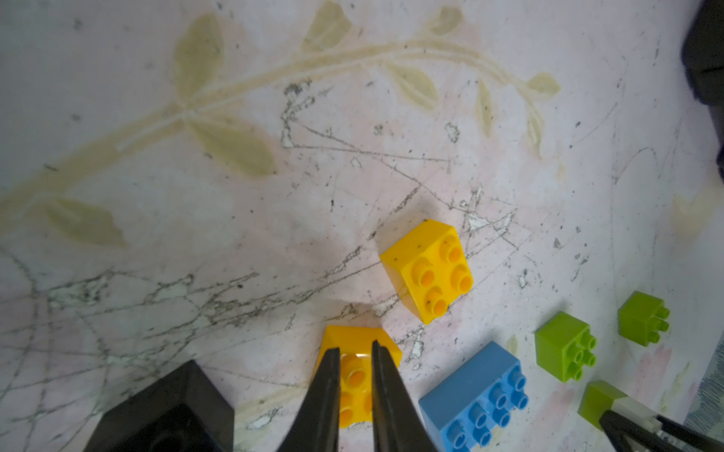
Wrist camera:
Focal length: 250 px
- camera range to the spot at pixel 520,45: 13.2cm
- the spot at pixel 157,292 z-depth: 8.7cm
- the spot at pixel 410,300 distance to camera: 11.6cm
